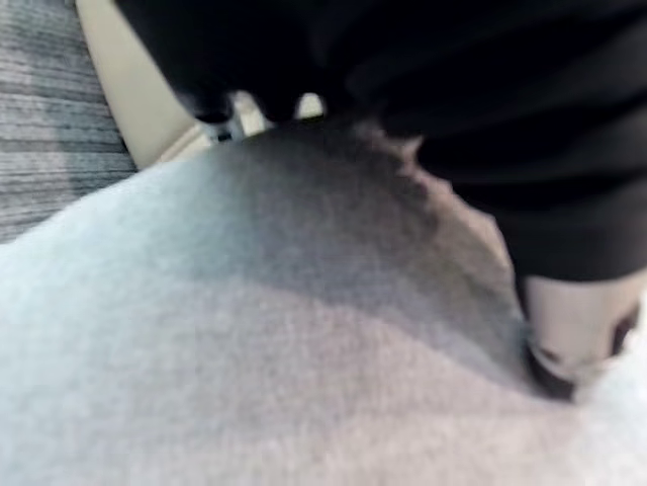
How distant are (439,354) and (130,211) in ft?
0.342

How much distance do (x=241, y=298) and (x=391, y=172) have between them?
6.5cm

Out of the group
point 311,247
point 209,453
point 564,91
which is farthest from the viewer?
point 311,247

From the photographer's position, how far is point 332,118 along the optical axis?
11.4 cm

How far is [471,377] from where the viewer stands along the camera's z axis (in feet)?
0.285

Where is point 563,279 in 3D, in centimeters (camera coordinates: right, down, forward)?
(4.9, 0.6, 6.5)

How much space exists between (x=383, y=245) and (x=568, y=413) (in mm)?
69

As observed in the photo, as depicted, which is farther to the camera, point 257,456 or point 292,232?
point 292,232

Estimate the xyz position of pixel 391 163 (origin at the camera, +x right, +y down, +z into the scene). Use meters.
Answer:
(0.021, -0.032, 0.109)

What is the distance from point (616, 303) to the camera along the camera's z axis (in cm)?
6.5

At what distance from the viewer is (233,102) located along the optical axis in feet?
0.326

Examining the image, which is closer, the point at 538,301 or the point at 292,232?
the point at 538,301

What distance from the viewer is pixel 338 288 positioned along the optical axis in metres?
0.093

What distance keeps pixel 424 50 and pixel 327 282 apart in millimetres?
63

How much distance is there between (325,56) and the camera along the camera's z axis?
6.1cm

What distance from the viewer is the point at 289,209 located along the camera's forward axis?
0.102 meters

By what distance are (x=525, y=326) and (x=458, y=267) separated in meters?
0.026

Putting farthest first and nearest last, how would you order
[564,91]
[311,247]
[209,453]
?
[311,247], [209,453], [564,91]

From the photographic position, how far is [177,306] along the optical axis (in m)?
0.086

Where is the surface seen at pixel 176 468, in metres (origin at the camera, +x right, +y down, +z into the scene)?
(-0.036, 0.049, 0.070)

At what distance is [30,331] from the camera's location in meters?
0.081

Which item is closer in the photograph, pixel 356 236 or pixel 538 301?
pixel 538 301

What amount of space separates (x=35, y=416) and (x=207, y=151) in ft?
0.284
